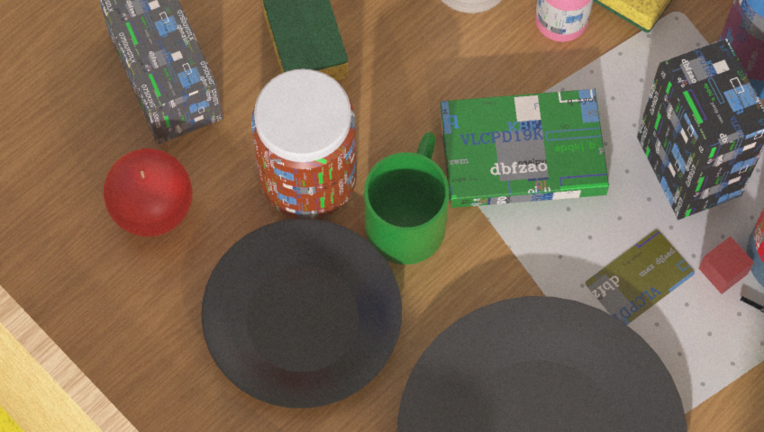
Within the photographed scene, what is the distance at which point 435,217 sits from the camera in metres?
1.662

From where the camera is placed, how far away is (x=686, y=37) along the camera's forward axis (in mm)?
1819

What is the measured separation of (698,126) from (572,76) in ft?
0.708

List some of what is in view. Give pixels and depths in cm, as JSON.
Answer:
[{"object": "plate", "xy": [301, 313], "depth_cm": 171.4}, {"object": "mug", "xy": [406, 204], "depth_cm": 175.3}]

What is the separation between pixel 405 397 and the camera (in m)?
1.664

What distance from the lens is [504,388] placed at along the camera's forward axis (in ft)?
5.537

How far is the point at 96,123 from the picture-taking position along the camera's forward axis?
5.862ft

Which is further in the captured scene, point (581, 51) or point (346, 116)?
point (581, 51)

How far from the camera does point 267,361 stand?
1698mm

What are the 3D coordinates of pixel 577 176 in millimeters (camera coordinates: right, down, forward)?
(177, -35, 1741)

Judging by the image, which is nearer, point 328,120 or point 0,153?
point 328,120

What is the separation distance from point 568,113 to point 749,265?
0.707 ft

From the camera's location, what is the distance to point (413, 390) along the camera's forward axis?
166.8cm

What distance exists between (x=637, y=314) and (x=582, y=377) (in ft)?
0.258

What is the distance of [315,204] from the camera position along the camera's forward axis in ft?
5.622

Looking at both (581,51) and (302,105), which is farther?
(581,51)

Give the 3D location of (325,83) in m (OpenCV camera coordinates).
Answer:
(-0.048, -0.113, 1.644)

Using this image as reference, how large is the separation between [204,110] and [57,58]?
16.3cm
